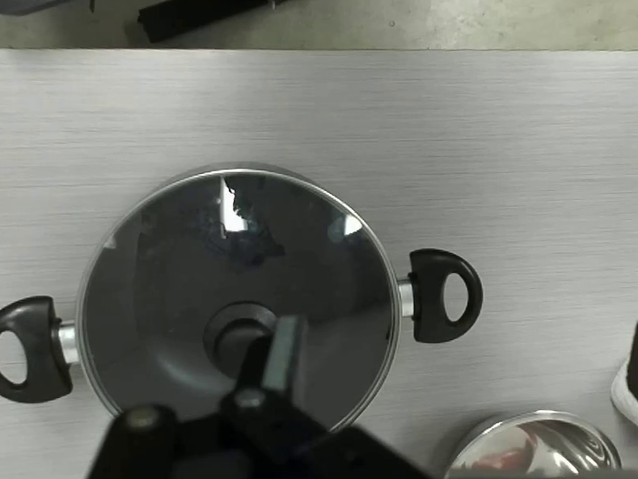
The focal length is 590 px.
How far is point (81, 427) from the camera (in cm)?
58.9
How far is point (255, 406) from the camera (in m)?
0.11
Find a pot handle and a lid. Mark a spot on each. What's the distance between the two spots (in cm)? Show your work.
Pot handle: at (24, 318), depth ≈ 44.8 cm
Lid: at (240, 249), depth ≈ 46.7 cm
Difference in the image plane ≈ 16.8 cm
Depth difference = 46.7 − 44.8 = 1.9 cm
Total distance = √(difference in the image plane² + depth difference²) = √(16.8² + 1.9²) = 16.9 cm
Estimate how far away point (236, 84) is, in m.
0.52
